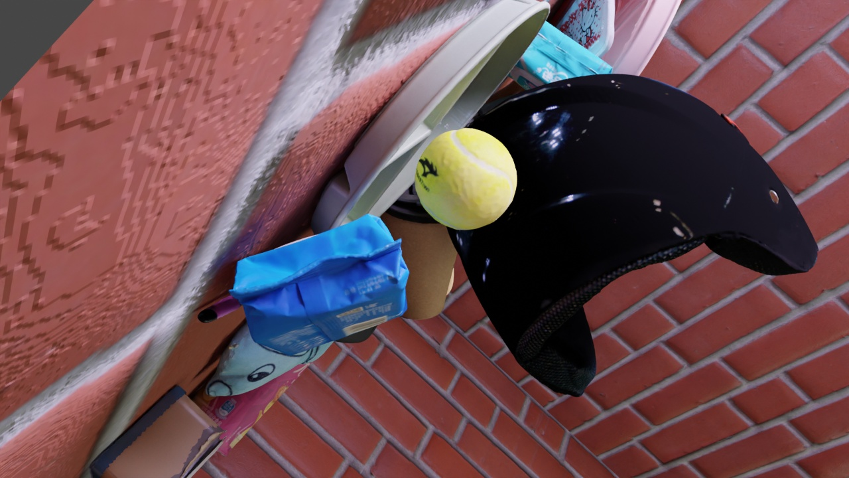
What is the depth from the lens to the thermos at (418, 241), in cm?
59.3
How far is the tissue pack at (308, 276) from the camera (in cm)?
37.4
